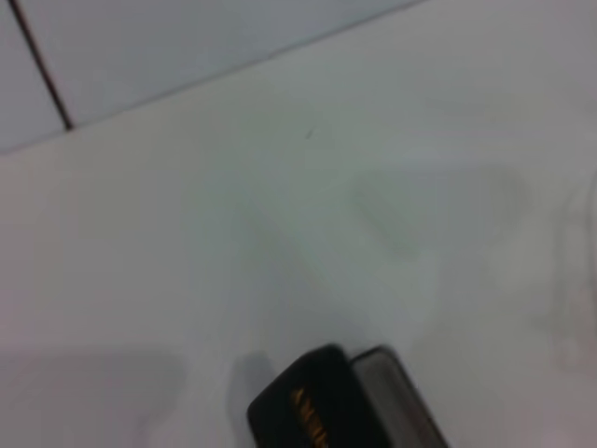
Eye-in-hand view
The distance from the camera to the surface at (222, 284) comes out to 0.487 metres.
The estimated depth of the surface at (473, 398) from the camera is 0.443 metres.
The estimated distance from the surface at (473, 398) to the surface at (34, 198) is 0.415 metres.
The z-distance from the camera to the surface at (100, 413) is 0.440 metres.
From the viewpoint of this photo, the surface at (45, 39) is 0.503 metres away.
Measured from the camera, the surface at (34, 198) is 0.525 metres away.
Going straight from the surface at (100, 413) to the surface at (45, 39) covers 0.322 metres.
